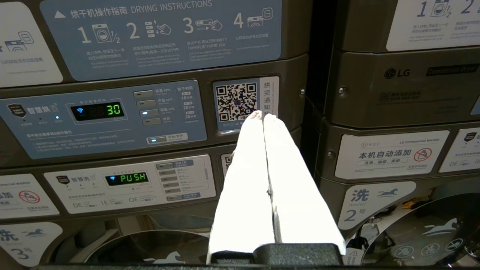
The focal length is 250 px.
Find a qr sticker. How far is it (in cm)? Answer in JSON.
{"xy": [237, 103], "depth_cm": 38.5}
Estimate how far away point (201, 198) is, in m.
0.48
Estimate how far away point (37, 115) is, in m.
0.36
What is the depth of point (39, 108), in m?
0.35
